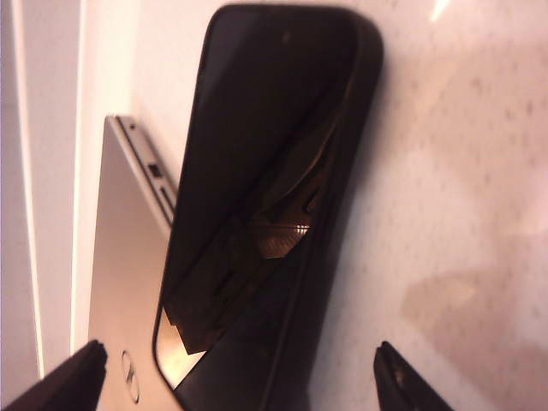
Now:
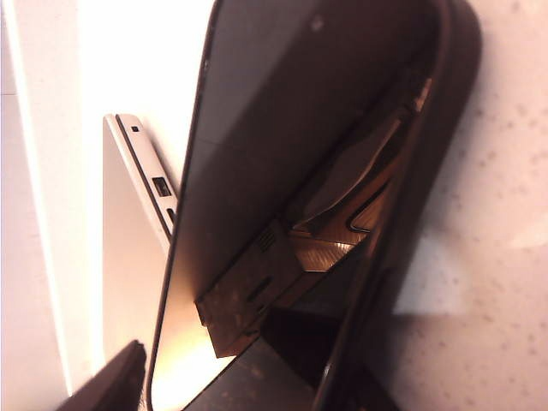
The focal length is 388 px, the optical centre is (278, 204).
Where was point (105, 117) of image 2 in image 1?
[107, 118]
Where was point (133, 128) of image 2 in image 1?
[131, 127]
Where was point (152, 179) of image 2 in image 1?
[148, 166]
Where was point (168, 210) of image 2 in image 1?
[161, 190]
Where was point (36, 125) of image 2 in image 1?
[32, 134]
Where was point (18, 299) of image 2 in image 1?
[1, 308]
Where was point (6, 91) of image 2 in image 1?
[6, 100]
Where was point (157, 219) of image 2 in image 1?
[152, 197]
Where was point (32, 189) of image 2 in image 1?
[24, 196]
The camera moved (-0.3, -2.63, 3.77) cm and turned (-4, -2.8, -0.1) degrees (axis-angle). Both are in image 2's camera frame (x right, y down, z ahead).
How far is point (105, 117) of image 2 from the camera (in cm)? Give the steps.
Same point in image 1: (107, 118)
Lens distortion: small
Without the rotation = (107, 118) rotated by (4, 2.8, 0.1) degrees = (127, 91)
Parallax in y = 91 - 117 = -26 px
Pixels from centre = 91 - 204 = -113 px
Depth = (focal length * move down - pixels from centre * move ahead) / parallax = (388 * (-2.63) - (-113) * 3.77) / (-26) = (-1020.44 - (-426.01)) / (-26) = -594.43 / (-26) = 22.9 cm
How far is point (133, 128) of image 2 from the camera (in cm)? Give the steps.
Same point in image 1: (131, 127)
Lens distortion: small
Without the rotation = (131, 127) rotated by (4, 2.8, 0.1) degrees = (150, 100)
Parallax in y = 100 - 128 = -28 px
Pixels from centre = 100 - 204 = -104 px
Depth = (focal length * move down - pixels from centre * move ahead) / parallax = (388 * (-2.63) - (-104) * 3.77) / (-28) = (-1020.44 - (-392.08)) / (-28) = -628.36 / (-28) = 22.4 cm
